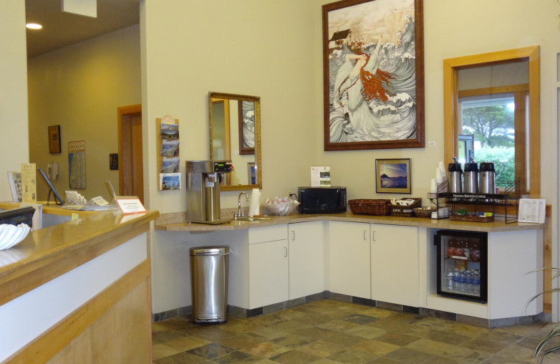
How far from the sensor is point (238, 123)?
537 centimetres

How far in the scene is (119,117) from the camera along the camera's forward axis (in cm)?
641

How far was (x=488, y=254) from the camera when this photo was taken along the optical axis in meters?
4.49

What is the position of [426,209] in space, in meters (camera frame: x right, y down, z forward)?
(1.42, 0.27, 5.11)

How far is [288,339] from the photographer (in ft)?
14.0

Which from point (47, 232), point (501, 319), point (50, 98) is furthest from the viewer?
point (50, 98)

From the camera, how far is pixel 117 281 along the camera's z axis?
7.76ft

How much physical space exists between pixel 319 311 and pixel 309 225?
0.87m

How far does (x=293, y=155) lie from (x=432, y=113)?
1601mm

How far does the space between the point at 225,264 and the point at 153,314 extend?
779 millimetres

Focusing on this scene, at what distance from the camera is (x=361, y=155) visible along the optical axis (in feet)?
19.3

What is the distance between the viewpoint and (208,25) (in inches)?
204

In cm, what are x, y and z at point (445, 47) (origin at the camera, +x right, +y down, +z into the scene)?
(165, -134, 525)

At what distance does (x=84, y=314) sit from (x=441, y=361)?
8.81ft

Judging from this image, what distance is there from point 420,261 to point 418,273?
107 millimetres

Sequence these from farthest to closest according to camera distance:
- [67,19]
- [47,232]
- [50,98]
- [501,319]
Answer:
1. [50,98]
2. [67,19]
3. [501,319]
4. [47,232]

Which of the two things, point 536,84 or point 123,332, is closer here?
point 123,332

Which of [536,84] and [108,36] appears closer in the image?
[536,84]

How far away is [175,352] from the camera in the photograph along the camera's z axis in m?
3.99

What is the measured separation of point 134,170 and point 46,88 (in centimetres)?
214

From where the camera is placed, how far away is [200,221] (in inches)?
190

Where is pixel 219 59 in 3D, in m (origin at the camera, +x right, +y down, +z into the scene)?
(-0.60, -1.22, 5.26)
